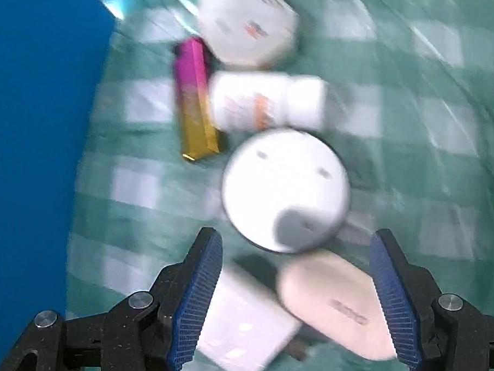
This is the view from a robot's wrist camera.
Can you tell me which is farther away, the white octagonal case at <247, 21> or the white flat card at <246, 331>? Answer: white octagonal case
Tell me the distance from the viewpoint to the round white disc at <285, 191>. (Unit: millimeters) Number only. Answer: 157
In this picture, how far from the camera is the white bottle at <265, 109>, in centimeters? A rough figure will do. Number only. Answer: 17
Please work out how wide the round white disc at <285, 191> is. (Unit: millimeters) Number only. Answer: 63
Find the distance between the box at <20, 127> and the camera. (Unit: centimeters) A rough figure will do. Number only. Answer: 15
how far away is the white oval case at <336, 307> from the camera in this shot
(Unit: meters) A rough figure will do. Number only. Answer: 0.15
